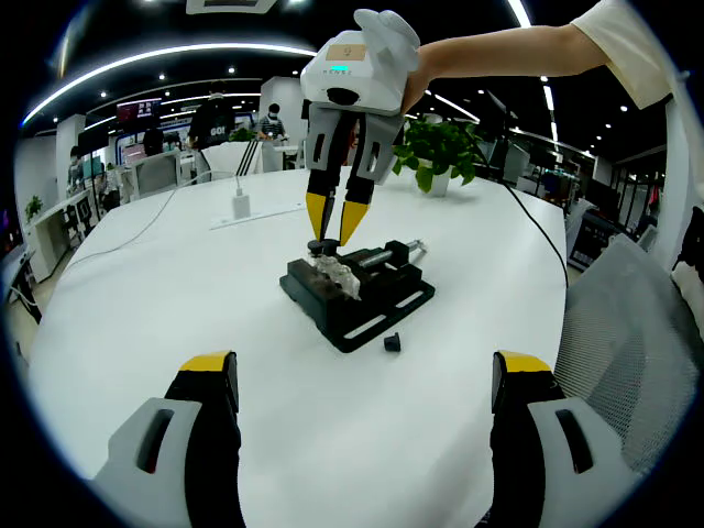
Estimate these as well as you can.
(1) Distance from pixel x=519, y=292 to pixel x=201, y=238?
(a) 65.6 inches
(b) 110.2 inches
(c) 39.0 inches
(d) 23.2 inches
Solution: (d) 23.2 inches
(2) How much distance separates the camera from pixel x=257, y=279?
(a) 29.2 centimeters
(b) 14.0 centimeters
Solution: (a) 29.2 centimeters
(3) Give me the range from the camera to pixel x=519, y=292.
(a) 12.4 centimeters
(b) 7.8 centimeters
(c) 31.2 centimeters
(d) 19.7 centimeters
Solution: (c) 31.2 centimeters
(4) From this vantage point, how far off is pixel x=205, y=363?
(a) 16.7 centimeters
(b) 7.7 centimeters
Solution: (b) 7.7 centimeters
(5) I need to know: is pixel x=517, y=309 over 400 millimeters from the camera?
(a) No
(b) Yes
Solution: (a) No
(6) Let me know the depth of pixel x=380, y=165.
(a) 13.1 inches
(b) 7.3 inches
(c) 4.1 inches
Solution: (b) 7.3 inches
